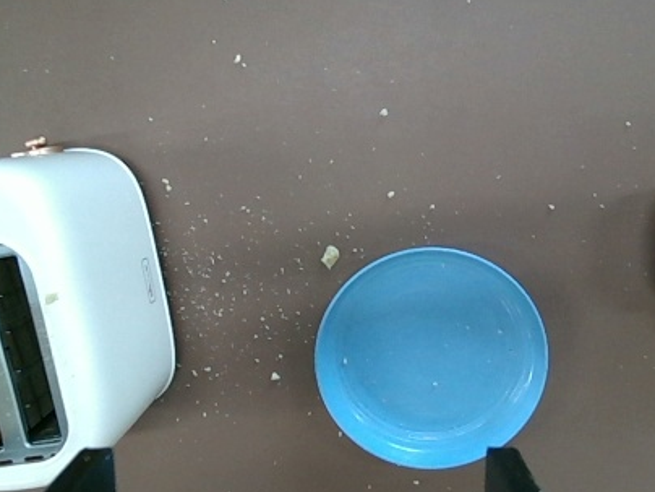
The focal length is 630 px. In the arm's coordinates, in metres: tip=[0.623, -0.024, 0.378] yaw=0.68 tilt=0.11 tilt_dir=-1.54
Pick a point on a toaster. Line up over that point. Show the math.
Toaster: at (21, 314)
Where the gripper would land: (360, 217)
Offset right in the image ≈ -0.221 m
Offset up in the image ≈ -0.039 m
Image right, in the arm's axes = (cos(yaw), sin(yaw)) = (cos(0.68), sin(0.68)) = (0.778, 0.629)
Image up, in the arm's axes = (-sin(yaw), cos(yaw)) = (-0.629, 0.778)
Move = offset right · image right + offset up · image up = -0.221 · (0.778, 0.629) + (-0.039) · (-0.629, 0.778) = (-0.147, -0.169) m
Goal = tip + move = (0.623, -0.024) + (-0.147, -0.169) = (0.476, -0.193) m
Length of the move = √((-0.147)² + (-0.169)²) = 0.224 m
Lined up before moving (within 0.02 m)? 0.224 ≥ 0.02, so no
